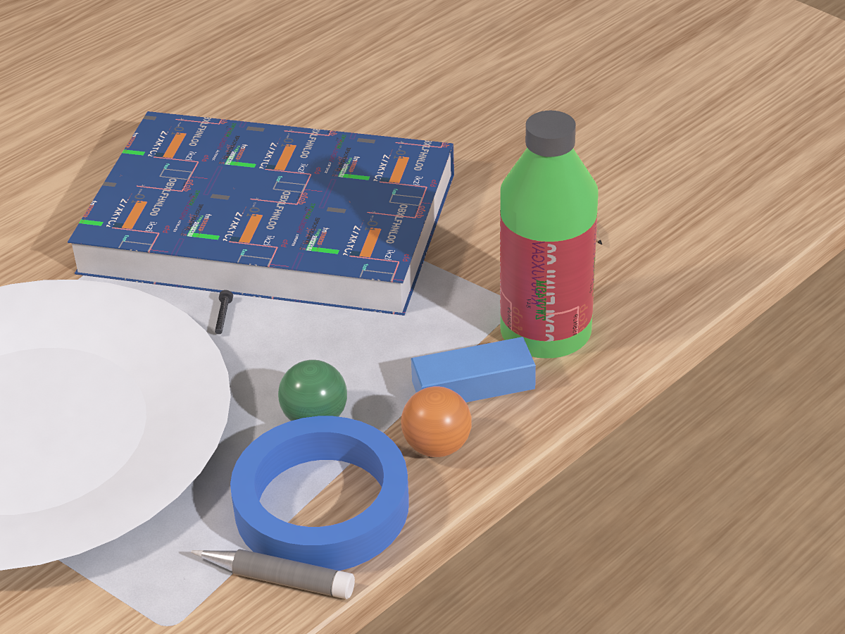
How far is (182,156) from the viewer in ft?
3.984

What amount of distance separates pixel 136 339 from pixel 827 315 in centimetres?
161.0

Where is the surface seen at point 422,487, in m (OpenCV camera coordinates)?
(0.000, 0.102, 0.999)

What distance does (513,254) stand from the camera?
3.403ft

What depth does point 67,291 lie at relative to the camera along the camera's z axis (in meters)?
1.123

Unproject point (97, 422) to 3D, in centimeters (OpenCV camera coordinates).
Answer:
(-20.4, 6.6, 104.4)

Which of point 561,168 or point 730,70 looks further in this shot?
point 730,70

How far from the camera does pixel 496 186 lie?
1224 millimetres

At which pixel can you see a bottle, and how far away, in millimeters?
(548,241), 1018 millimeters

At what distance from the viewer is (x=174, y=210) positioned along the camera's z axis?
1.165 metres

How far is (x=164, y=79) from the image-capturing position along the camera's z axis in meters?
1.346

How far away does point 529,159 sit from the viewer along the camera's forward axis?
1006 millimetres

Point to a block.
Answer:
(478, 370)

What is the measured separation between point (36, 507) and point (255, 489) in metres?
0.133

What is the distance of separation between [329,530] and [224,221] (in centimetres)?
29.4

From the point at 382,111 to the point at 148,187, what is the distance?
21.1 centimetres

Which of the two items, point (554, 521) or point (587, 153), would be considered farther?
point (554, 521)

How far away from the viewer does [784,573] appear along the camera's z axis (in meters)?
2.123

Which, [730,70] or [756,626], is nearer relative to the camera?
[730,70]
